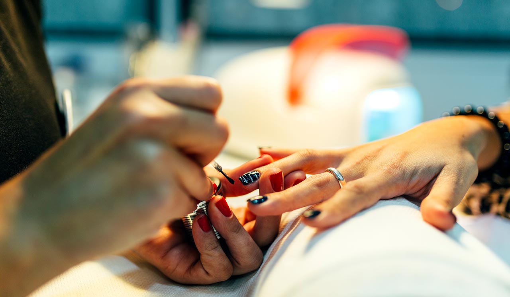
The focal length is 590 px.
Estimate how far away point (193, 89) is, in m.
0.251
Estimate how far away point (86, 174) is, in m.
0.240
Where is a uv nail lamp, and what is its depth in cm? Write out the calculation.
Pixel: (320, 90)
Edge pixels: (219, 111), (406, 74)
Apparent size = sqrt((406 - 219)^2 + (111 - 74)^2) = 191 px
Physical size: about 20.0 cm
Depth = focal length * physical size / apparent size = 590 * 20.0 / 191 = 61.8 cm
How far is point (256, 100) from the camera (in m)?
0.614
